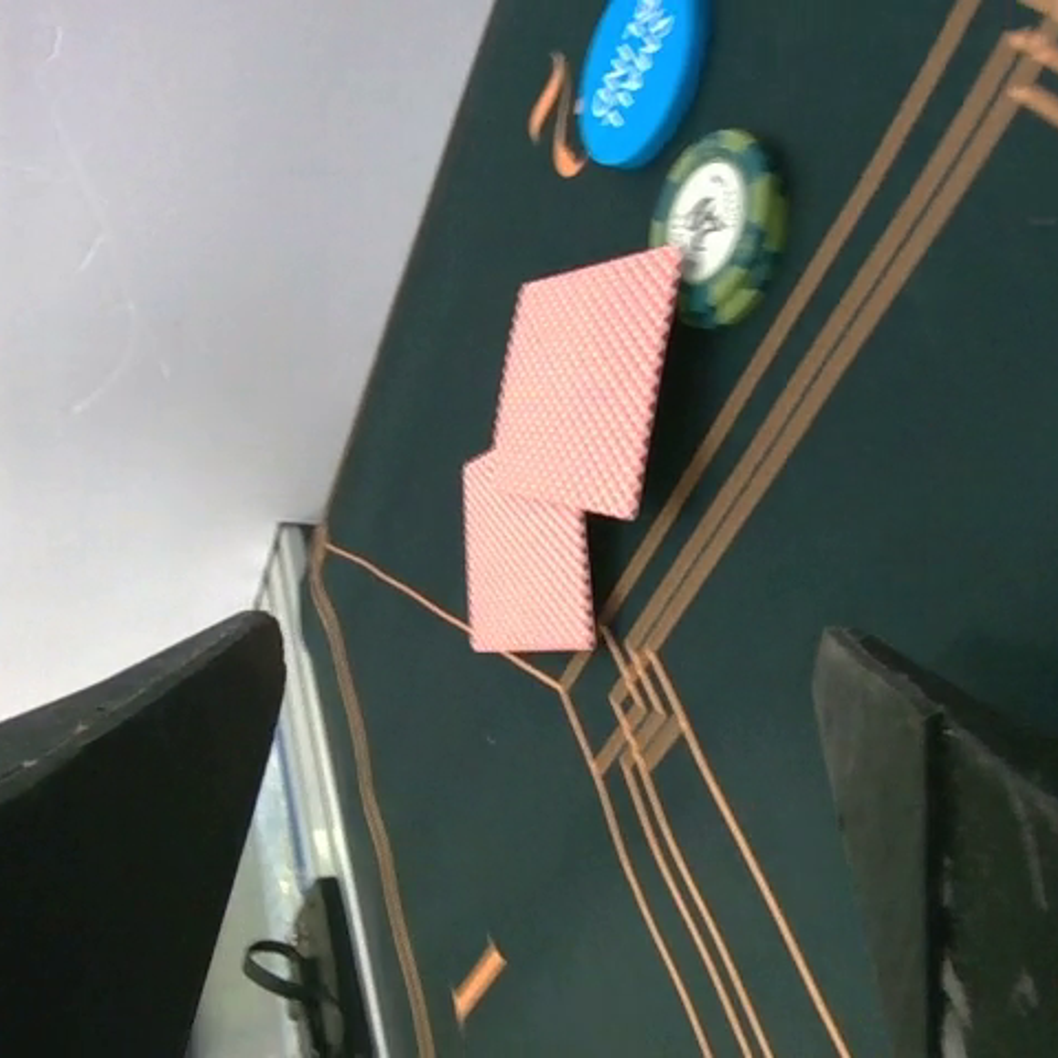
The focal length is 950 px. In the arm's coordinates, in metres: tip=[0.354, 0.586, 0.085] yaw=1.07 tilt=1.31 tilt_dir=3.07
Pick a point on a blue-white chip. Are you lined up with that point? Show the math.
Blue-white chip: pixel (642, 67)
Spot straight below the gripper: (822, 649)
Offset right in the picture: about -0.040 m
Offset up in the picture: about 0.148 m
Picture right, in the arm's axes = (cos(yaw), sin(yaw)) = (cos(1.07), sin(1.07)) = (0.480, 0.877)
Picture up, in the arm's axes = (-sin(yaw), cos(yaw)) = (-0.877, 0.480)
Move = offset right * picture right + offset up * picture up = -0.040 * (0.480, 0.877) + 0.148 * (-0.877, 0.480) = (-0.149, 0.036) m
Target = tip + move = (0.354, 0.586) + (-0.149, 0.036) = (0.205, 0.622) m
Distance to move = sqrt((-0.149)^2 + 0.036^2) = 0.153 m
Lined up (within 0.02 m)? 0.153 >= 0.02, so no
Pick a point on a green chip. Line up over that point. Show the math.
Green chip: pixel (719, 219)
Spot straight below the gripper: (822, 649)
Offset right in the picture: about -0.014 m
Offset up in the picture: about 0.094 m
Picture right, in the arm's axes = (cos(yaw), sin(yaw)) = (cos(1.07), sin(1.07)) = (0.480, 0.877)
Picture up, in the arm's axes = (-sin(yaw), cos(yaw)) = (-0.877, 0.480)
Move = offset right * picture right + offset up * picture up = -0.014 * (0.480, 0.877) + 0.094 * (-0.877, 0.480) = (-0.089, 0.033) m
Target = tip + move = (0.354, 0.586) + (-0.089, 0.033) = (0.265, 0.619) m
Distance to move = sqrt((-0.089)^2 + 0.033^2) = 0.095 m
Lined up already (within 0.02 m)? 0.095 >= 0.02, so no
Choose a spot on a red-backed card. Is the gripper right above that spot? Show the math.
Red-backed card: pixel (589, 331)
Spot straight below the gripper: (822, 649)
Offset right in the picture: about -0.065 m
Offset up in the picture: about 0.086 m
Picture right, in the arm's axes = (cos(yaw), sin(yaw)) = (cos(1.07), sin(1.07)) = (0.480, 0.877)
Picture up, in the arm's axes = (-sin(yaw), cos(yaw)) = (-0.877, 0.480)
Move = offset right * picture right + offset up * picture up = -0.065 * (0.480, 0.877) + 0.086 * (-0.877, 0.480) = (-0.107, -0.016) m
Target = tip + move = (0.354, 0.586) + (-0.107, -0.016) = (0.247, 0.570) m
Distance to move = sqrt((-0.107)^2 + (-0.016)^2) = 0.108 m
Lined up (within 0.02 m)? 0.108 >= 0.02, so no
